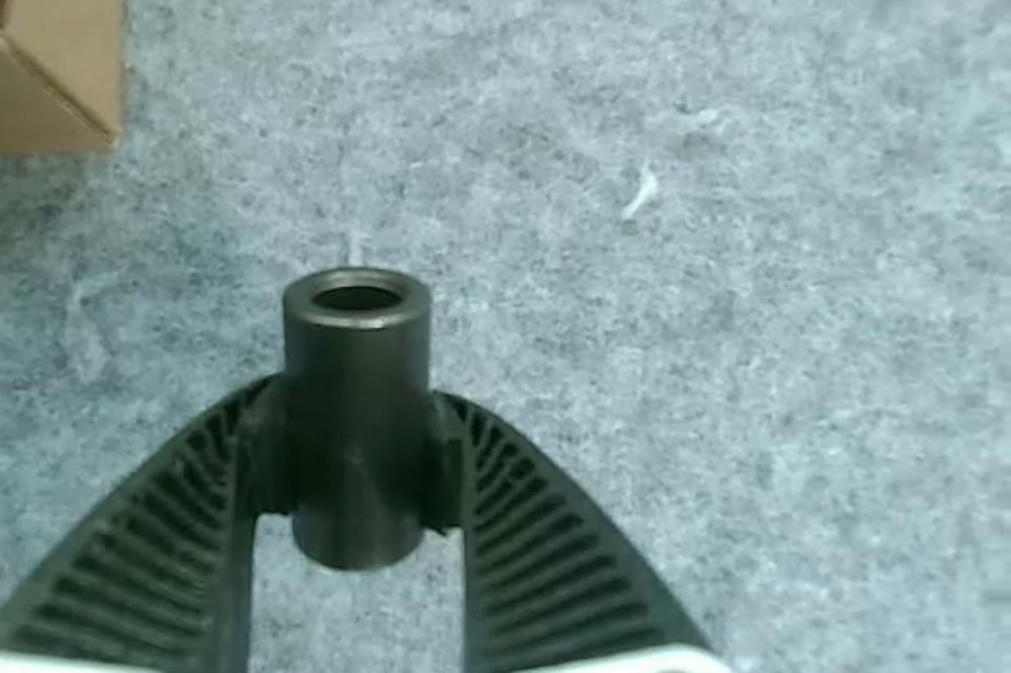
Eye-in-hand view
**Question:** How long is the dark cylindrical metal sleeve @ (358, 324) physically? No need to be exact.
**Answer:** 4cm

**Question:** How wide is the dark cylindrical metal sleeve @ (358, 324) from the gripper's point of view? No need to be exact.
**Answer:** 2cm

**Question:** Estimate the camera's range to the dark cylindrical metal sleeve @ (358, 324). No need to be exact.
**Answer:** 10cm

